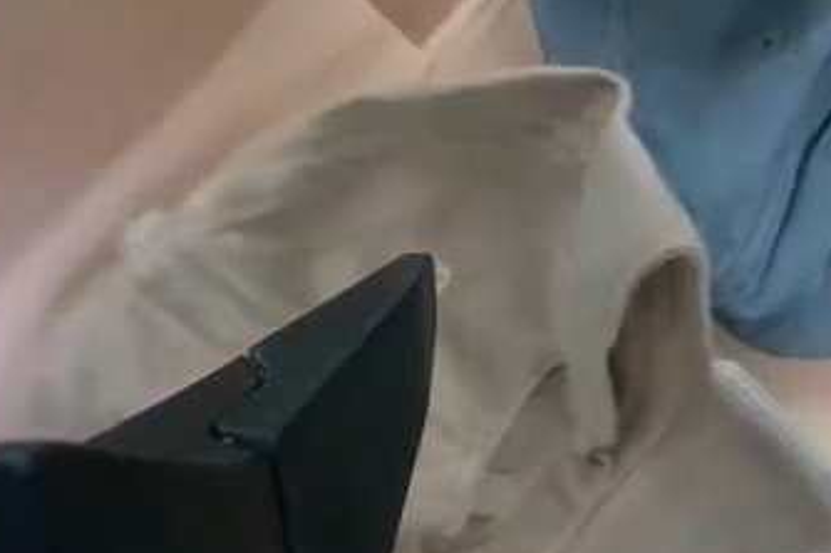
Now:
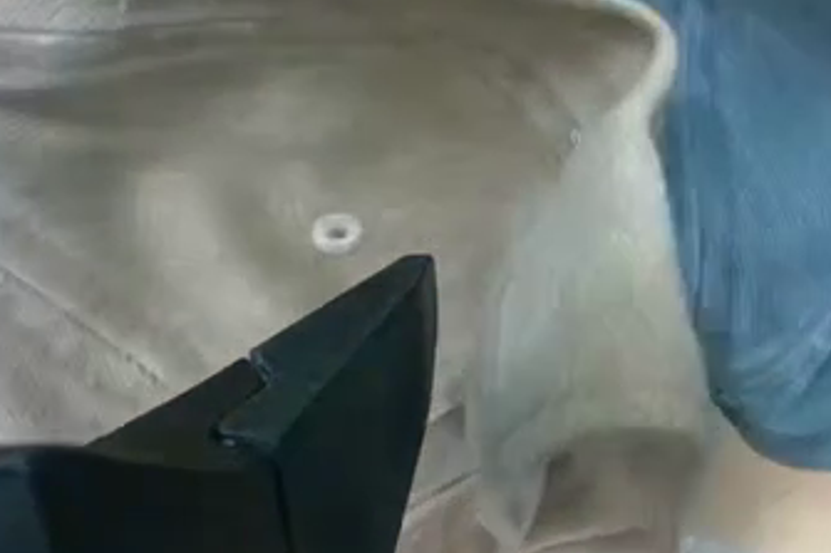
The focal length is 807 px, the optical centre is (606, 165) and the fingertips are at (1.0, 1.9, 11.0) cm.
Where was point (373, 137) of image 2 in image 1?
[449, 203]
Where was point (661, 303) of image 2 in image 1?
[663, 233]
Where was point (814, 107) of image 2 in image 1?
[711, 111]
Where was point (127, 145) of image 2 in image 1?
[311, 241]
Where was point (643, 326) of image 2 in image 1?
[655, 253]
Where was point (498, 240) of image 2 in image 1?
[540, 251]
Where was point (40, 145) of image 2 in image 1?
[267, 251]
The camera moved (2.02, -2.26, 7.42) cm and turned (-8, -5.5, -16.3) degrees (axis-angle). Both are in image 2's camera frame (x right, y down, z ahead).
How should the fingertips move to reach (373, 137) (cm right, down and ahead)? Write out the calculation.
Match in image 1: (449, 203)
Lens distortion: small
Corrected for the turn = (449, 203) rotated by (8, 5.5, 16.3) degrees = (538, 57)
Shift in x = 538 - 373 = 165 px
Pixels from centre = 538 - 606 = -68 px
Depth = (focal length * move right - pixels from centre * move ahead) / shift = (807 * 2.02 - (-68) * 7.42) / 165 = (1630.14 - (-504.56)) / 165 = 2134.7 / 165 = 12.9 cm
Right of the camera = (x - centre x) * depth / focal length = (373 - 606) * 12.9 / 807 = -3.7 cm
Down from the camera = (y - centre y) * depth / focal length = (137 - 165) * 12.9 / 807 = -0.4 cm
Offset = (right, down, depth) - fingertips = (-3.7, -0.4, 12.9) - (1.0, 1.9, 11.0) = (-4.7, -2.3, 1.9) cm
If I closed now, would that point be between the fingertips? no
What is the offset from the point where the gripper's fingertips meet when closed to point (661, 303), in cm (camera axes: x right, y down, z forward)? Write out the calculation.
Match in image 1: (663, 233)
Lens distortion: small
Corrected for the turn = (663, 233) rotated by (8, 5.5, 16.3) degrees = (735, 146)
Shift in y = 146 - 303 = -157 px
Pixels from centre = 146 - 165 = -19 px
Depth = (focal length * move down - pixels from centre * move ahead) / shift = (807 * (-2.26) - (-19) * 7.42) / (-157) = (-1823.82 - (-140.98)) / (-157) = -1682.84 / (-157) = 10.7 cm
Right of the camera = (x - centre x) * depth / focal length = (661 - 606) * 10.7 / 807 = 0.7 cm
Down from the camera = (y - centre y) * depth / focal length = (303 - 165) * 10.7 / 807 = 1.8 cm
Offset = (right, down, depth) - fingertips = (0.7, 1.8, 10.7) - (1.0, 1.9, 11.0) = (-0.3, -0.1, -0.3) cm
If I closed now, would that point be between the fingertips? yes
